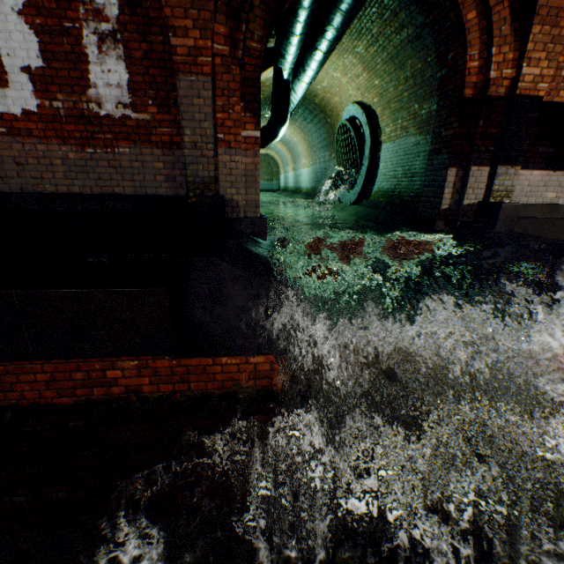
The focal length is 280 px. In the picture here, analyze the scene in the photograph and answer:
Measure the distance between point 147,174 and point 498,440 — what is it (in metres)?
6.19

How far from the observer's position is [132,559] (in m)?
1.65

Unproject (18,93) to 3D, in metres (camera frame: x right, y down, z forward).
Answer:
(-3.53, -2.52, 3.78)

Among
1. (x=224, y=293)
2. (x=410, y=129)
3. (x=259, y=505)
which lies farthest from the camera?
(x=410, y=129)

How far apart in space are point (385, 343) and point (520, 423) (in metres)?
2.27

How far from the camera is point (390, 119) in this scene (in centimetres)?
793

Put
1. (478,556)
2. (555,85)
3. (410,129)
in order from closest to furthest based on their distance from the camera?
(478,556), (555,85), (410,129)

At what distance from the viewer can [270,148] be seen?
29.8m

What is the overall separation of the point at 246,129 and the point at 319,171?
12799 millimetres

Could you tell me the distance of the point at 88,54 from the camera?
3729mm

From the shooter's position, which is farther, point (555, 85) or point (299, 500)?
point (555, 85)

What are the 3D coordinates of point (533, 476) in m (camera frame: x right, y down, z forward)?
(3.65, 2.82, 4.09)

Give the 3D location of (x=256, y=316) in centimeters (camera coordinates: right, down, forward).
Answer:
(-24, 33, 267)

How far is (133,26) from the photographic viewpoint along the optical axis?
369cm

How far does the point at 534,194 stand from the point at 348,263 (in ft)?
12.7

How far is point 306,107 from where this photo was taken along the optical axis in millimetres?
13375

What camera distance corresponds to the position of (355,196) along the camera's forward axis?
32.8ft

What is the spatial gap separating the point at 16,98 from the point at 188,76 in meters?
2.34

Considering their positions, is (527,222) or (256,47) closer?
(256,47)

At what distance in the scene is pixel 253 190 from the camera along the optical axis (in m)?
4.57

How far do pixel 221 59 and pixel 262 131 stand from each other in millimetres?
5820

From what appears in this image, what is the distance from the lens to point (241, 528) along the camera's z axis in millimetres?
3734

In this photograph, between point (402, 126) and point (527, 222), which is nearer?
point (527, 222)
